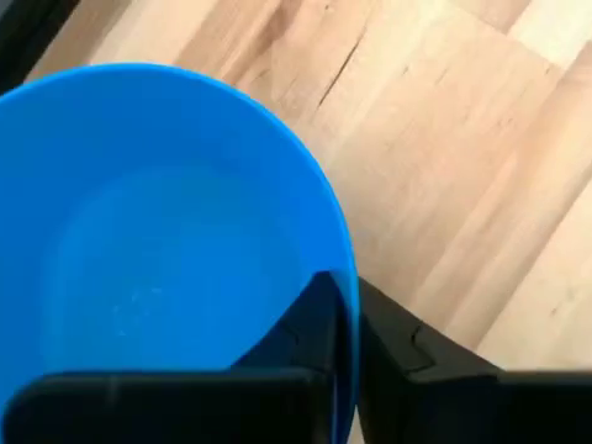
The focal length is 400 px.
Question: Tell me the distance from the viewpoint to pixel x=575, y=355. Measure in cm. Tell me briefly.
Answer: In this image, the depth of pixel x=575, y=355 is roughly 12.4cm.

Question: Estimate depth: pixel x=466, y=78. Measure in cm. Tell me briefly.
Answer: In camera coordinates, pixel x=466, y=78 has a depth of 13.2cm.

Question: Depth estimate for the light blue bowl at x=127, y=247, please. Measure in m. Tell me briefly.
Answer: From where the picture was taken, the light blue bowl at x=127, y=247 is about 0.135m away.

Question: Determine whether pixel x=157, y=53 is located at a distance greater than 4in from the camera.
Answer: yes

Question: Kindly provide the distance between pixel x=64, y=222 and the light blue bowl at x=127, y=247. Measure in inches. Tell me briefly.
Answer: The distance separating pixel x=64, y=222 and the light blue bowl at x=127, y=247 is roughly 0.8in.

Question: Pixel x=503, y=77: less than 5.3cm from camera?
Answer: no

